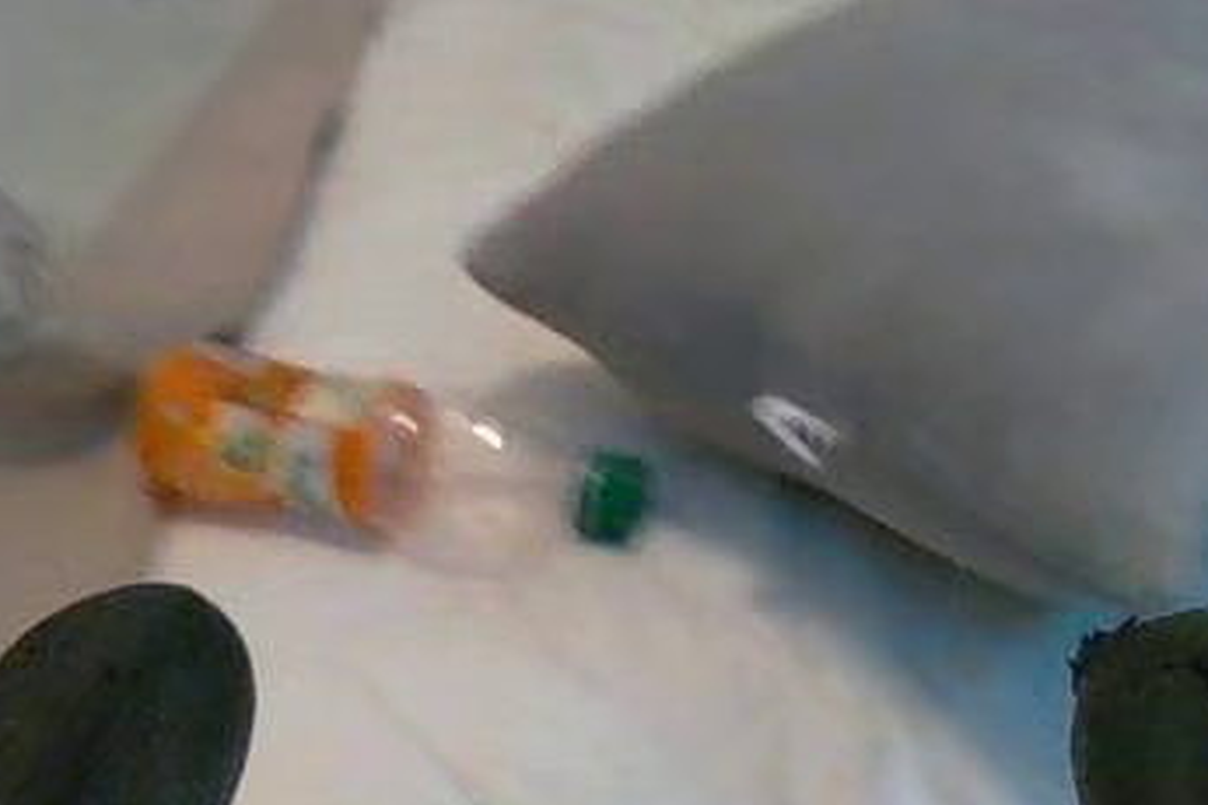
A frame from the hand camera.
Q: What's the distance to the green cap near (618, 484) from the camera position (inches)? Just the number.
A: 18.6
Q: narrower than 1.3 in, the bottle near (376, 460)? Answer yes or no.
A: No.
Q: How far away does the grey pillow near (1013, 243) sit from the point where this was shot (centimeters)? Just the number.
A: 37.8
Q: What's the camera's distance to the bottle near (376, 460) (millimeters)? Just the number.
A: 483
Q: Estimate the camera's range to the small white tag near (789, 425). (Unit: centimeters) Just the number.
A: 40.6
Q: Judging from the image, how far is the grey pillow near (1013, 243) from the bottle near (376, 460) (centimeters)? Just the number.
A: 21.4
